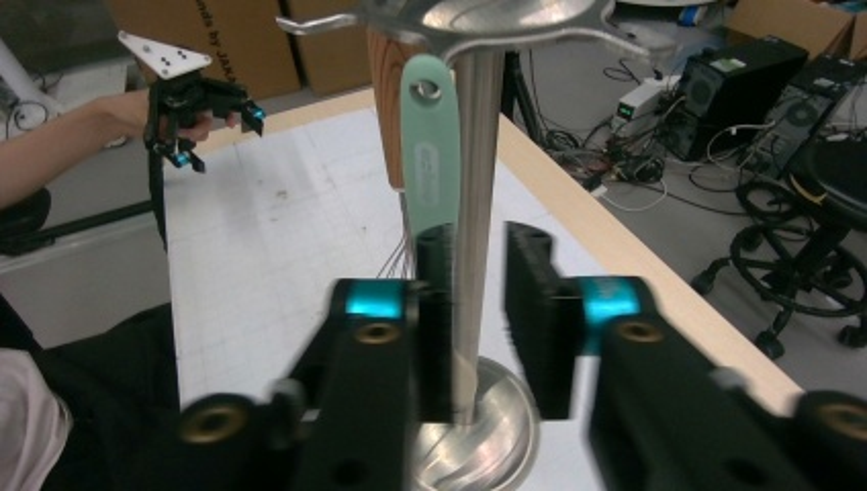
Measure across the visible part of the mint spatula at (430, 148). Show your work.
Real span ≈ 1.6 cm
Opposite edges: (401, 148), (459, 148)
Apparent span = 459 - 401 = 58 px
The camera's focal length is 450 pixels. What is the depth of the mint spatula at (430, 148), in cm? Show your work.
Distance = focal length × real span / apparent span = 450 × 1.6 / 58 = 12.4 cm
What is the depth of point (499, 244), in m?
0.59
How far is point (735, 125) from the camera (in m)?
1.52
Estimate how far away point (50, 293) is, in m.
1.37
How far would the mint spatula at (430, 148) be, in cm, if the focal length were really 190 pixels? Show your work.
Distance = focal length × real span / apparent span = 190 × 1.6 / 58 = 5.2 cm
